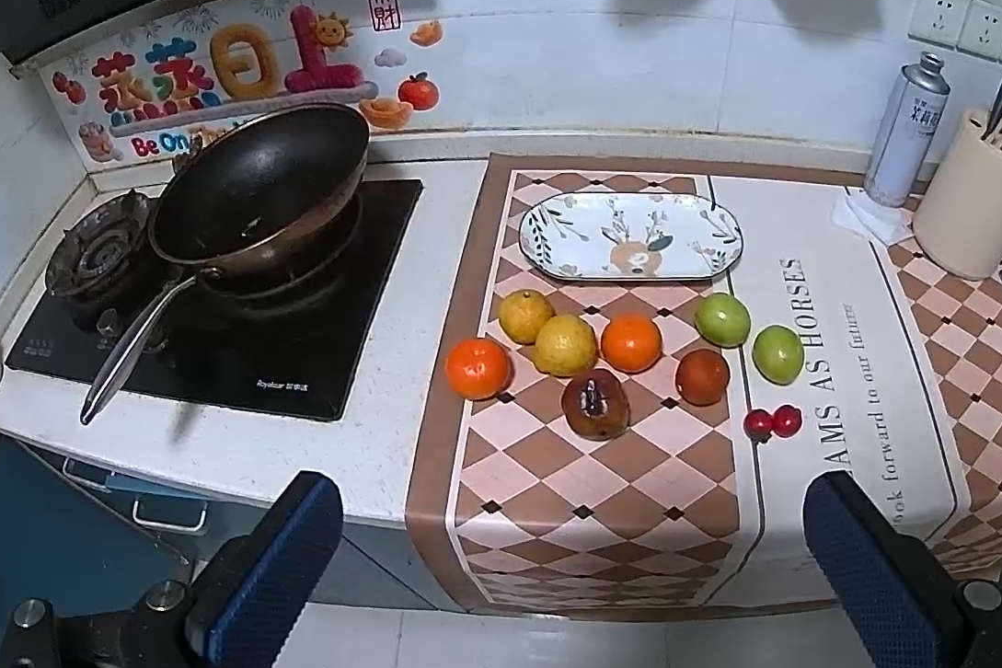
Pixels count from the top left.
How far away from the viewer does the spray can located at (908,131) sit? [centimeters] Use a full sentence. The depth of the spray can located at (908,131) is 64.9 cm.
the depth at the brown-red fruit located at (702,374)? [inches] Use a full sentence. From the viewpoint of this photo, the brown-red fruit located at (702,374) is 20.5 in away.
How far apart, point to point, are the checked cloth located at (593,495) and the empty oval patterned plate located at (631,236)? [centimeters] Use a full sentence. distance from the checked cloth located at (593,495) to the empty oval patterned plate located at (631,236) is roughly 33.4 cm
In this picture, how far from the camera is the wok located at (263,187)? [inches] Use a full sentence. Seen from the camera, the wok located at (263,187) lies at a depth of 27.0 in.
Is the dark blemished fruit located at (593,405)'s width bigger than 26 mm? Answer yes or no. Yes.
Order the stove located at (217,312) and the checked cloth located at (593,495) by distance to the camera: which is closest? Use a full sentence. Comparing how far the stove located at (217,312) and the checked cloth located at (593,495) are from the camera, the nearer is the checked cloth.
